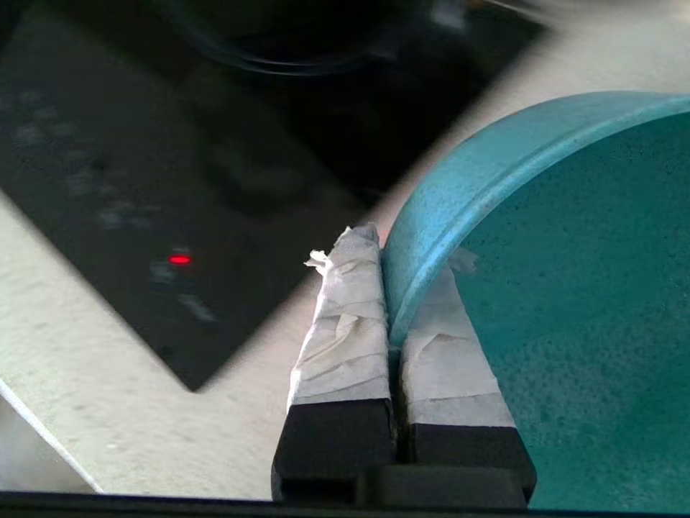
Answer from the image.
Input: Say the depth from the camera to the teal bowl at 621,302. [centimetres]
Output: ~18.2 cm.
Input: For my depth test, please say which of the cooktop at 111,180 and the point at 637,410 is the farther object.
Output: The cooktop at 111,180.
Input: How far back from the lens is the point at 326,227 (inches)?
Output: ~11.5 in.
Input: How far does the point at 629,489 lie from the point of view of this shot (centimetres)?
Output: ~17.0 cm.
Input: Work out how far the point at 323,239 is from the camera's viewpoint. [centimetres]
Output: ~29.3 cm.
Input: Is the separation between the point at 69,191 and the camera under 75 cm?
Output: Yep.
